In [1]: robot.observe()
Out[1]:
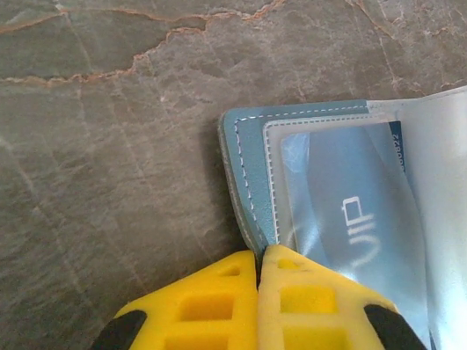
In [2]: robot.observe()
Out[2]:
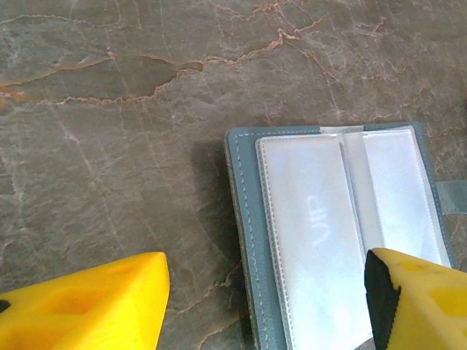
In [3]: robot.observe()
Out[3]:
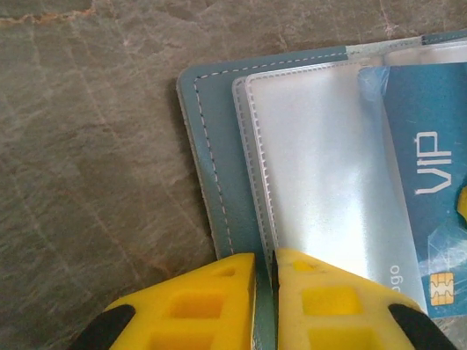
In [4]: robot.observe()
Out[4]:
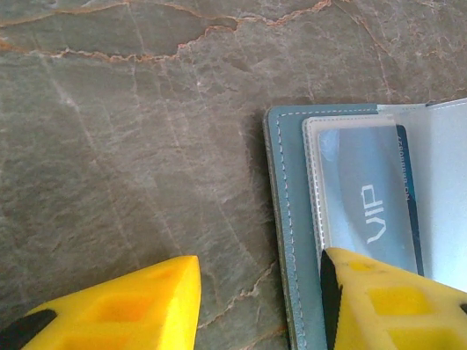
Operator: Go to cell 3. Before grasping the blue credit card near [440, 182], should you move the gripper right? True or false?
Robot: True
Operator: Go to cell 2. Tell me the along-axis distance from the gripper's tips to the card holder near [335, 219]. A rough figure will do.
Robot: Roughly 2 in.
